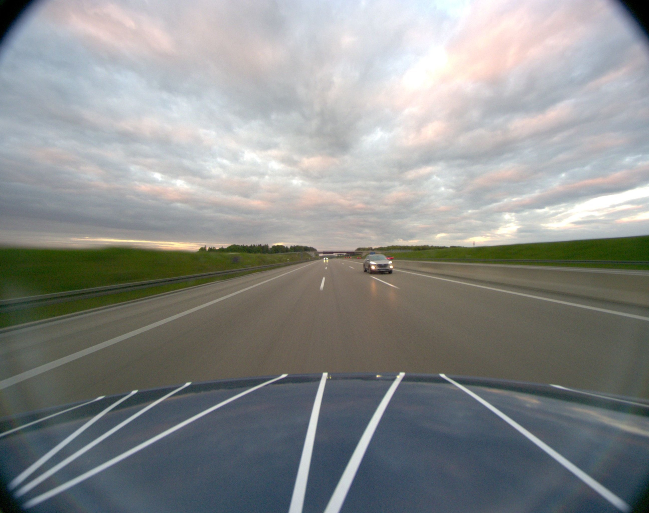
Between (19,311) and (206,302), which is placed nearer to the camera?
(19,311)

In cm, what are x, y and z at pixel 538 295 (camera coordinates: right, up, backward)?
(764, -131, -817)

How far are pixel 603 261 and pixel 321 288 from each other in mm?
28293

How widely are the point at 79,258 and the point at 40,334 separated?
762 cm

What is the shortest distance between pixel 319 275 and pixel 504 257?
120ft

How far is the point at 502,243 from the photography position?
45.5 m

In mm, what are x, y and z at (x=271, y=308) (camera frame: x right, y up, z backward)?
(-1805, -1645, -7607)

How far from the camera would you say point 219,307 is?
8.09m

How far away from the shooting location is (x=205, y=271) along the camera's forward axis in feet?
63.8

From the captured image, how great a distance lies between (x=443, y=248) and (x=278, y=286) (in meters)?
65.8

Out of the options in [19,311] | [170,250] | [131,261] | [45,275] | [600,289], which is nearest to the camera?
[19,311]

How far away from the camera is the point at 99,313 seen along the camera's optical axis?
7.47m

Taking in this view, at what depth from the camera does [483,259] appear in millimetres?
38384

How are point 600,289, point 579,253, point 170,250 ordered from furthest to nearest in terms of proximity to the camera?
1. point 579,253
2. point 170,250
3. point 600,289

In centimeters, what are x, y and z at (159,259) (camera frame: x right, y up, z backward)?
(-1141, -6, -1564)

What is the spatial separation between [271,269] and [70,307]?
22.8m

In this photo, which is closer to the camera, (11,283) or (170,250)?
(11,283)

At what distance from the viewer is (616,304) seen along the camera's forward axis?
633 centimetres

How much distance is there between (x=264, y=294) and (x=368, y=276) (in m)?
9.46

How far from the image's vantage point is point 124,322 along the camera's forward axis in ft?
21.0

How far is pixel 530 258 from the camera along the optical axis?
33.2 metres

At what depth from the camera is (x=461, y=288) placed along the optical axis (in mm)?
10341
